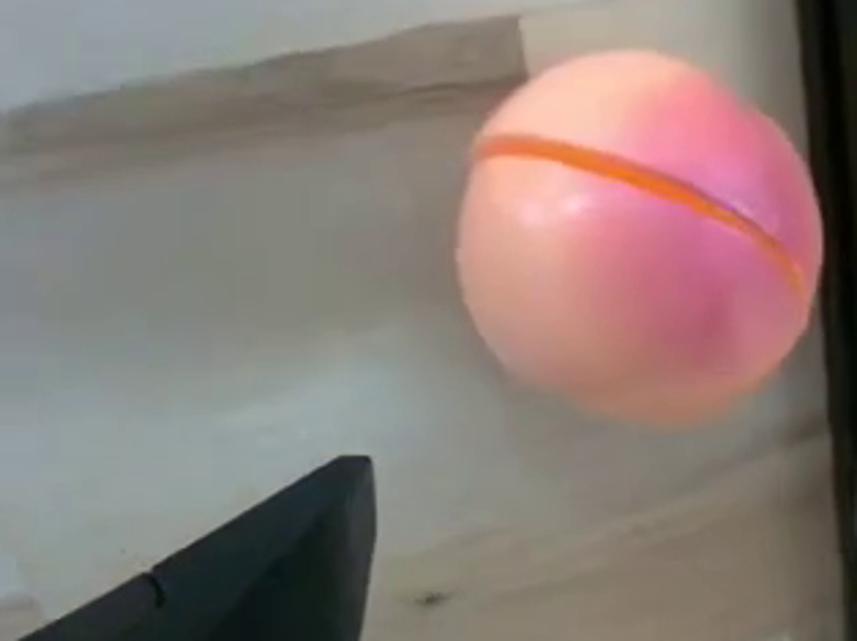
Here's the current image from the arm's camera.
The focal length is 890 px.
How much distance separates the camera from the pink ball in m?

0.111 m.

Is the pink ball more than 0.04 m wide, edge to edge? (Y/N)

Y.

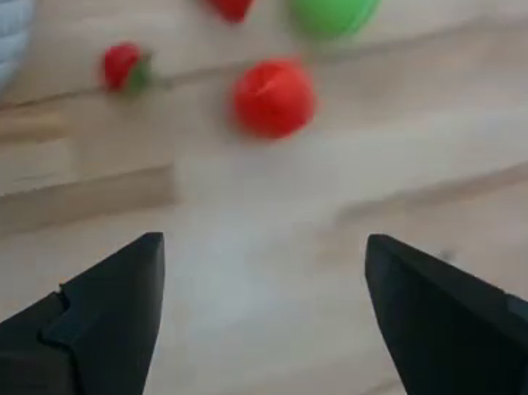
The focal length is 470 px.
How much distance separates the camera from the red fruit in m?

0.237 m.

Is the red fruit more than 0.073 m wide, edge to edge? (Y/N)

N.

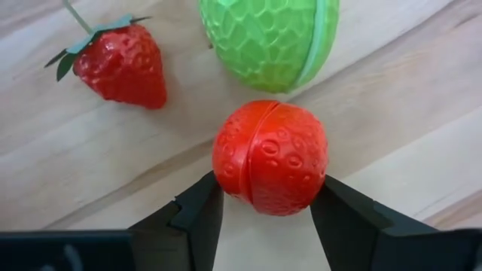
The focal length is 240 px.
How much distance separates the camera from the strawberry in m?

0.085 m.

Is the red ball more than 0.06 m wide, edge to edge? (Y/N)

N.

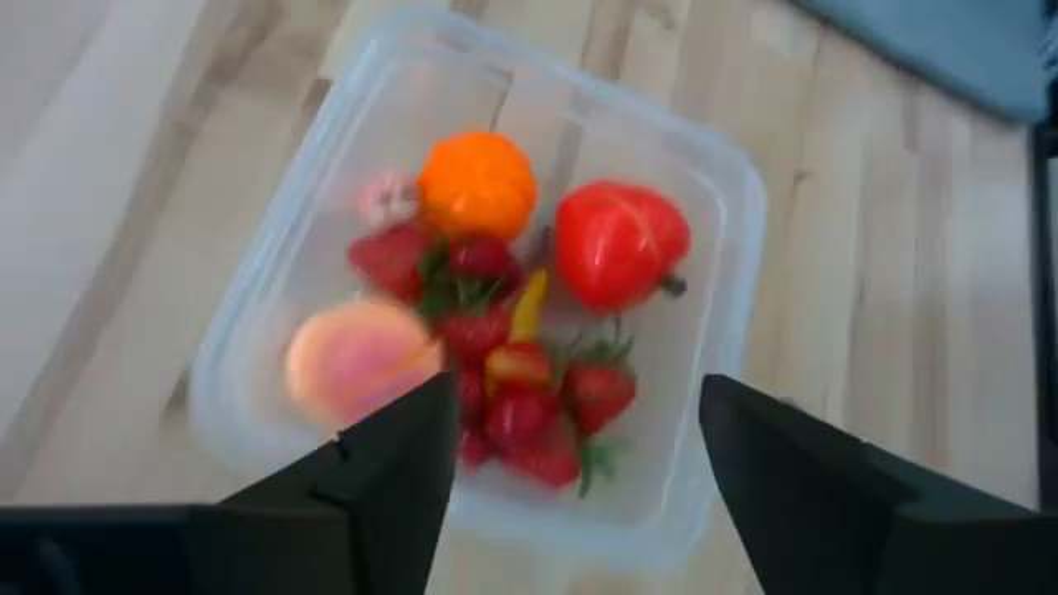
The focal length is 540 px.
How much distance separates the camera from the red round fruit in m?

0.214 m.

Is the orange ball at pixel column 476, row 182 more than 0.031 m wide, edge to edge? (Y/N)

Y.

